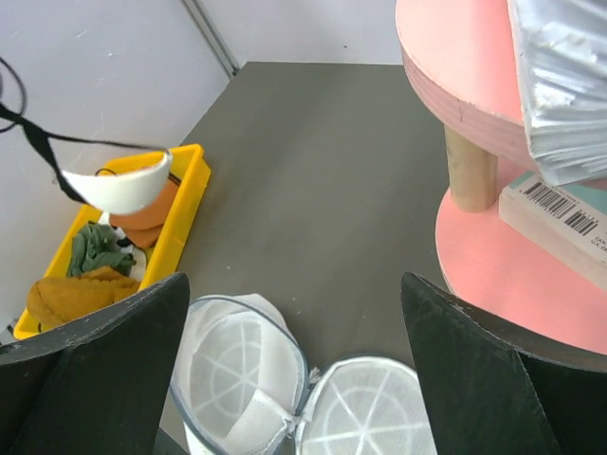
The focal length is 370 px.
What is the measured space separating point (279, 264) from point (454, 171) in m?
0.342

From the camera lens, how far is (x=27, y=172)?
0.662m

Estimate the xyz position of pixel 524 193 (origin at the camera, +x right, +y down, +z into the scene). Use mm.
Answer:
(137, -23, 229)

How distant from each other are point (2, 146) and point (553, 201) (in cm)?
78.5

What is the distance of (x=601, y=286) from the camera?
8.19 inches

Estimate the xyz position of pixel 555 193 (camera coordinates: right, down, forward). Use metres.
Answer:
(0.152, -0.022, 0.222)

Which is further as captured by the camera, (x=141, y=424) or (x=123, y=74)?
(x=123, y=74)

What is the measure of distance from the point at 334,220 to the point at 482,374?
1.530ft

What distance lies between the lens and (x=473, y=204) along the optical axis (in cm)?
25.5

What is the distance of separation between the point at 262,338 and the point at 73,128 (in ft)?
1.888

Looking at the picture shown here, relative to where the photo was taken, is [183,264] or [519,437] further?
[183,264]

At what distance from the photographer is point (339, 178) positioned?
23.12 inches

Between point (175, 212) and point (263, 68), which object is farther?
point (263, 68)

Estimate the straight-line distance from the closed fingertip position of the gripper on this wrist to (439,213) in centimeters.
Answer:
16.5

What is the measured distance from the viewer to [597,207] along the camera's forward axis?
0.210 metres

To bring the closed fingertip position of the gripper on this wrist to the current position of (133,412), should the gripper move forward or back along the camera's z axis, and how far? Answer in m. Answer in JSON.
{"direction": "back", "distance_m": 0.050}

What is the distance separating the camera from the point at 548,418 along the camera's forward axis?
6.2 cm

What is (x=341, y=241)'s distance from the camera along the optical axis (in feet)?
1.718

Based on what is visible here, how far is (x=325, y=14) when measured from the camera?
2.233 feet

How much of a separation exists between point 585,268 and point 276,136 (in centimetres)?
56.9

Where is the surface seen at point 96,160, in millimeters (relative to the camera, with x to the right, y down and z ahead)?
(-421, -142, 749)

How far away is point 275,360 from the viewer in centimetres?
40.3

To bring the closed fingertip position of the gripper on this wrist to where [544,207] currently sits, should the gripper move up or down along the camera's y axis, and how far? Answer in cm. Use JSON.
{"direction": "up", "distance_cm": 3.4}

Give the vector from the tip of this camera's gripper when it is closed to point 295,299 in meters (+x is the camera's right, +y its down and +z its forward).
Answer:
(-0.007, 0.072, 0.354)

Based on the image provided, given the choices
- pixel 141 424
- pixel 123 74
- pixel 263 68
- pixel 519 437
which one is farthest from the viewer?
pixel 263 68

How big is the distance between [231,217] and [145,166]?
24.5cm

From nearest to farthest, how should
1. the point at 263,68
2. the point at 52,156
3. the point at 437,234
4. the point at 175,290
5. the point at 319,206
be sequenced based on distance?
the point at 175,290 → the point at 437,234 → the point at 319,206 → the point at 52,156 → the point at 263,68
